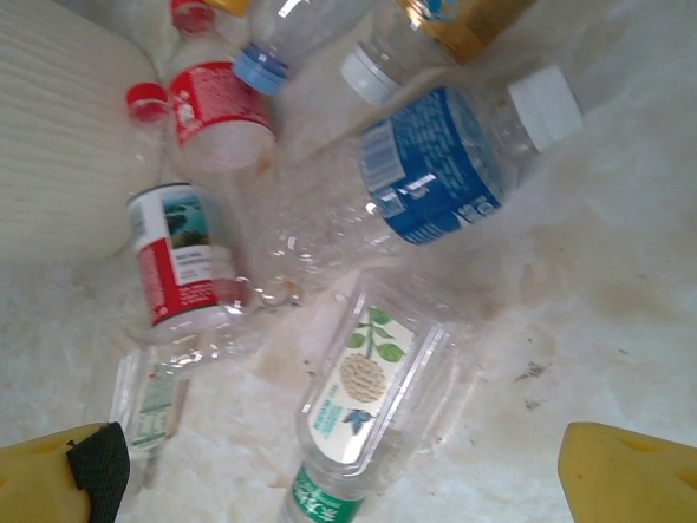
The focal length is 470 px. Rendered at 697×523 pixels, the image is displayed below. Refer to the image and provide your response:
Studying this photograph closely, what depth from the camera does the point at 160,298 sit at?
29.5 centimetres

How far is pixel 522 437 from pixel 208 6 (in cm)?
34.3

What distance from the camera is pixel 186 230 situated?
1.005 feet

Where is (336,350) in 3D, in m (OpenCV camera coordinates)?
(-0.006, 0.043, 0.225)

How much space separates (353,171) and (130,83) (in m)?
0.24

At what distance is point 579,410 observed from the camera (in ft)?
0.70

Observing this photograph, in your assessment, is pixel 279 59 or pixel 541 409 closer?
pixel 541 409

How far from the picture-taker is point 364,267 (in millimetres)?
283

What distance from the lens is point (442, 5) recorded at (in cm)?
20.0

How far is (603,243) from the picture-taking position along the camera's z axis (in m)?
0.21

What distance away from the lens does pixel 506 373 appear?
233 mm

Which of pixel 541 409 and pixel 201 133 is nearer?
pixel 541 409

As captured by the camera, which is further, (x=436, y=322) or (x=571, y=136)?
(x=571, y=136)

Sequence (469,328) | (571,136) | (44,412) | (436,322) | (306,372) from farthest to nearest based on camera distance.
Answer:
(44,412) > (306,372) > (469,328) > (571,136) > (436,322)

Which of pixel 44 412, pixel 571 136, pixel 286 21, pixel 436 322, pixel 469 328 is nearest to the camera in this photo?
pixel 436 322

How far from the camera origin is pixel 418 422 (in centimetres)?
26.0

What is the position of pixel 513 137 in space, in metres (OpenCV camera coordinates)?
(0.068, -0.051, 0.193)

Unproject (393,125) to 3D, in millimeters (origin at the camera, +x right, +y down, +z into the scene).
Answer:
(20, -60, 206)

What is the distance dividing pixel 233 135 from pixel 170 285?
10.3 centimetres

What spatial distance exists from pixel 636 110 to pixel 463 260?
0.10 metres

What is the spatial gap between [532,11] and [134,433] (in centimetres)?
37.6

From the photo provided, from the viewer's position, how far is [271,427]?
32.1 cm

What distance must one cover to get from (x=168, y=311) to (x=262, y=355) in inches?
2.91
